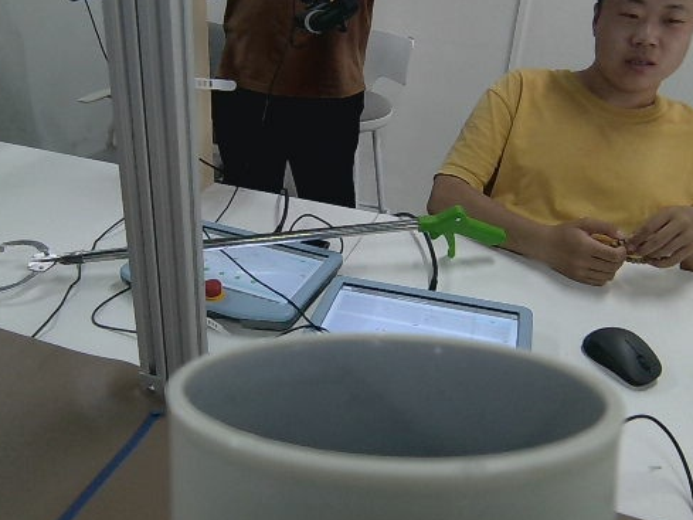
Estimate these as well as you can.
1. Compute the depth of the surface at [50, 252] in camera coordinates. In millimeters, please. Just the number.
1039
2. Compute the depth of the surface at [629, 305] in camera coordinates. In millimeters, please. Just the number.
1045
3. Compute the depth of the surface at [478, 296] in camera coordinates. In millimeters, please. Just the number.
1046
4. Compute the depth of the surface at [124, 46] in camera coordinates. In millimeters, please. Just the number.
485
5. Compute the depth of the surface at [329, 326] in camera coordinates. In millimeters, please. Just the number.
900
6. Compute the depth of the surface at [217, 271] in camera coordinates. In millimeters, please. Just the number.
1008
